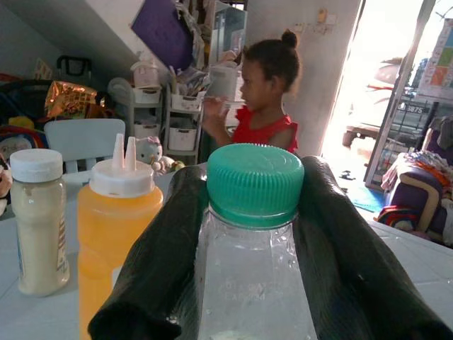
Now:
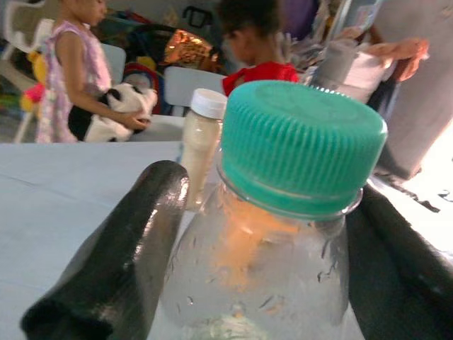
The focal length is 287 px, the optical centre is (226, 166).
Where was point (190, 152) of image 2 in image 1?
[26, 229]
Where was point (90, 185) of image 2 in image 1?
out of view
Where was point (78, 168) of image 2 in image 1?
out of view
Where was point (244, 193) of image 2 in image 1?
moved
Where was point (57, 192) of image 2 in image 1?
out of view
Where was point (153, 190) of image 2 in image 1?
on the gripper
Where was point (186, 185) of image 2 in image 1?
moved
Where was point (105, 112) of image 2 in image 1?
out of view
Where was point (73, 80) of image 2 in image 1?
out of view
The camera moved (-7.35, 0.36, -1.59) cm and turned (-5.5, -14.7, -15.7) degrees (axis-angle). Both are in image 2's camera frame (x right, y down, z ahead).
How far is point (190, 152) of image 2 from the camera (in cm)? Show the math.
In image 1: (26, 229)
Lens distortion: small
Without the rotation = (26, 229) rotated by (5.5, 14.7, 15.7) degrees = (117, 155)
Disparity in x = 117 - 190 = -73 px
Pixels from centre = 117 - 226 = -109 px
Depth = (focal length · move right - pixels from centre · move ahead) / disparity = (287 · (-7.35) - (-109) · (-1.59)) / (-73) = (-2109.45 - 173.31) / (-73) = -2282.76 / (-73) = 31.3 cm
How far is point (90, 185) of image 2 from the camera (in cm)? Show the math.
In image 1: out of view, so can't triangulate
Depth ≈ 33.7 cm
